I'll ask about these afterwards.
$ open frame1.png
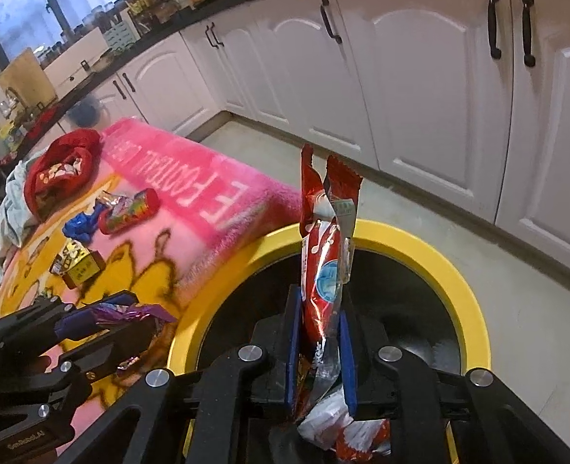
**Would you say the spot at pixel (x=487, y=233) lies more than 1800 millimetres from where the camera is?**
No

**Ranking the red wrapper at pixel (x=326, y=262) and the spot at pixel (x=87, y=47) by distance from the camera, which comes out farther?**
The spot at pixel (x=87, y=47)

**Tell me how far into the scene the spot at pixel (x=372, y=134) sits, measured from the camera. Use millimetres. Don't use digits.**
Seven hundred ninety-four millimetres

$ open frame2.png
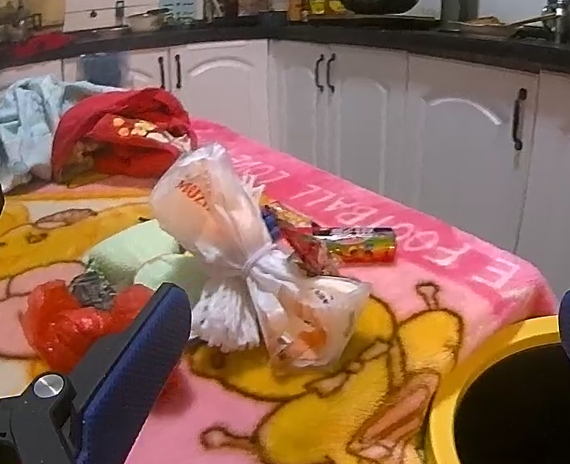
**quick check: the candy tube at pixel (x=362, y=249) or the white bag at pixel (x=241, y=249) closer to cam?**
The white bag

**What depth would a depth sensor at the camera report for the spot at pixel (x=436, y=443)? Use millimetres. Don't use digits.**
Two hundred seventy-three millimetres

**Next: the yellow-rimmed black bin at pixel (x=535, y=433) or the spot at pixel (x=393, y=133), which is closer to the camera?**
The yellow-rimmed black bin at pixel (x=535, y=433)

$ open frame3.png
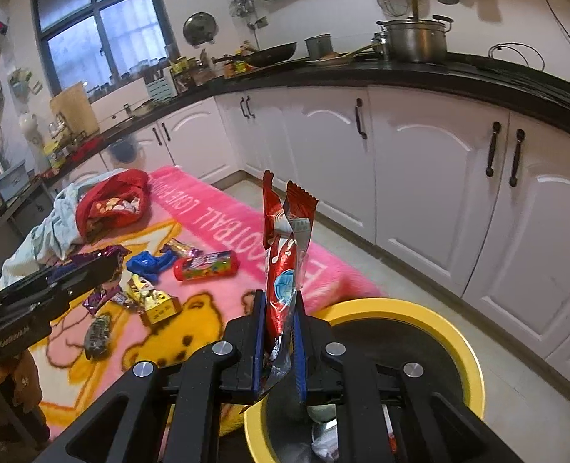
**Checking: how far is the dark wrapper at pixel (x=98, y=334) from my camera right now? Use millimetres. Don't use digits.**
Two hundred seventy-five millimetres

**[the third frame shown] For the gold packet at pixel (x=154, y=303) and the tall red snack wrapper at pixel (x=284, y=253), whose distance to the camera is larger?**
The gold packet

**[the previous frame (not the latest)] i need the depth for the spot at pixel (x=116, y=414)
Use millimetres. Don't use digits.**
Eighty-four millimetres

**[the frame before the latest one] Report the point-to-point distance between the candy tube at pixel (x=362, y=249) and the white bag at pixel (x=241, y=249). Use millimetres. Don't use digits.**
One hundred thirty-nine millimetres

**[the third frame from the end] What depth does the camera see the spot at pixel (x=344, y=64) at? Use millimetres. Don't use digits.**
Six hundred sixty-seven millimetres

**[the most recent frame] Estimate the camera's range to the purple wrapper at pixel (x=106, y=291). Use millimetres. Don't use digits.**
One hundred sixty-five millimetres

